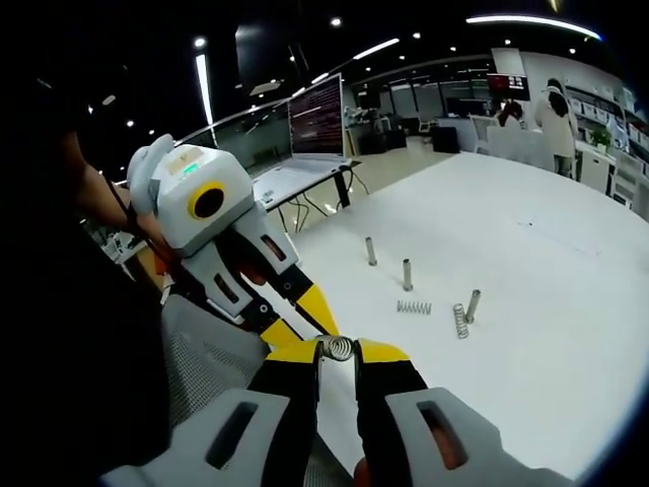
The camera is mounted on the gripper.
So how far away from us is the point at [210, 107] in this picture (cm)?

Close to 371.4cm.

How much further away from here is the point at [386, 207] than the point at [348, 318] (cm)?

That's about 26.9cm.

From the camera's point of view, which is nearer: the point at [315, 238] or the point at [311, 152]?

The point at [315, 238], it seems.

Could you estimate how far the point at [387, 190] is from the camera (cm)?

Maybe 69.6cm.

